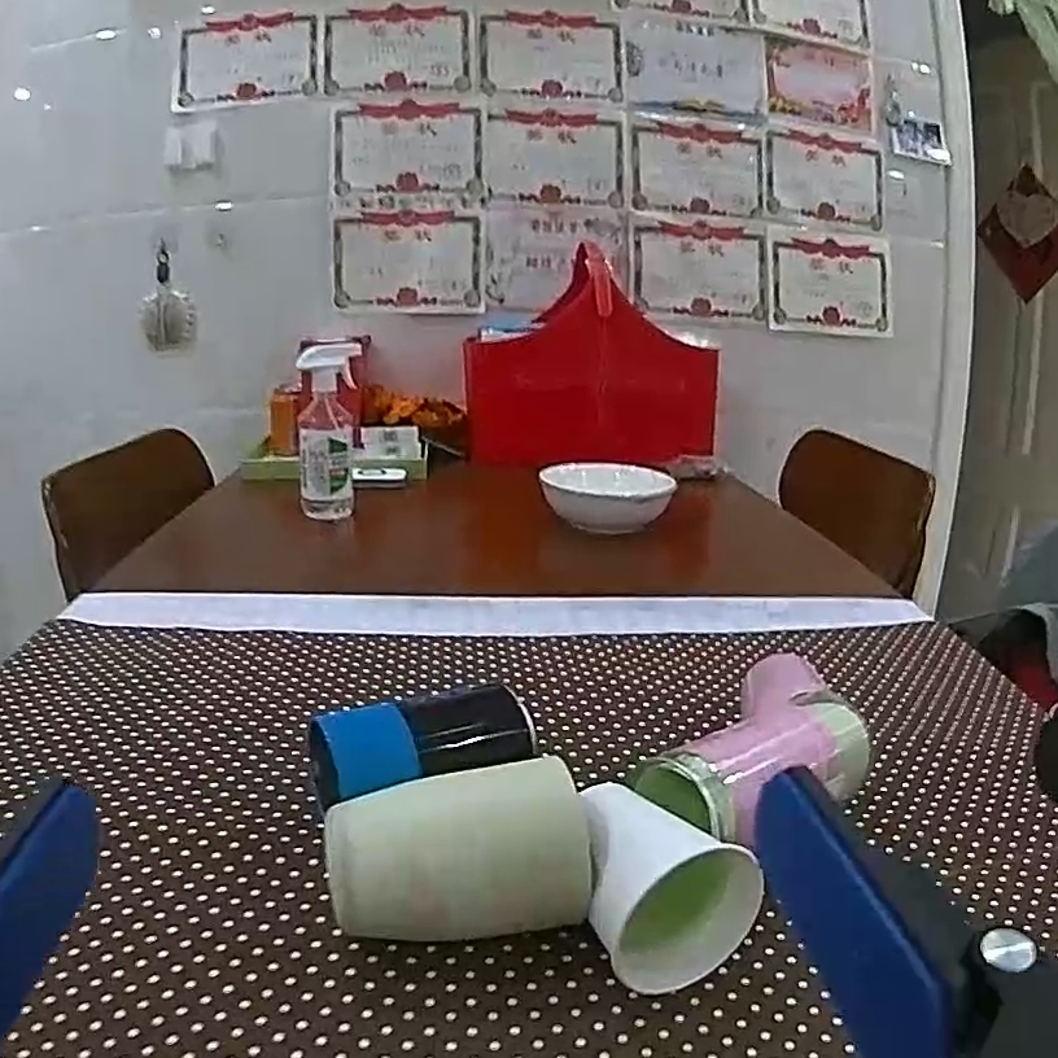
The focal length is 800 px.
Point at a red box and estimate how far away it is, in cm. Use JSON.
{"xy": [600, 385], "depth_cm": 123.9}
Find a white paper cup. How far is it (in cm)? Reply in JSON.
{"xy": [680, 900], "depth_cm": 32.0}
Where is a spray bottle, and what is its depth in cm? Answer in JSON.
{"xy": [320, 432], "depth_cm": 97.2}
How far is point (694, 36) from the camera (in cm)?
121.9
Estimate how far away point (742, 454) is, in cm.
146.7
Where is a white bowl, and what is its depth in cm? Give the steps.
Pixel: (594, 497)
Edges: (546, 499), (670, 499)
Size in pixels = 670 − 546 = 124 px
Physical size ≈ 14.7 cm
Distance = focal length × physical size / size in pixels = 800 × 14.7 / 124 = 94.8 cm
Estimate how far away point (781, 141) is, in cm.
127.5
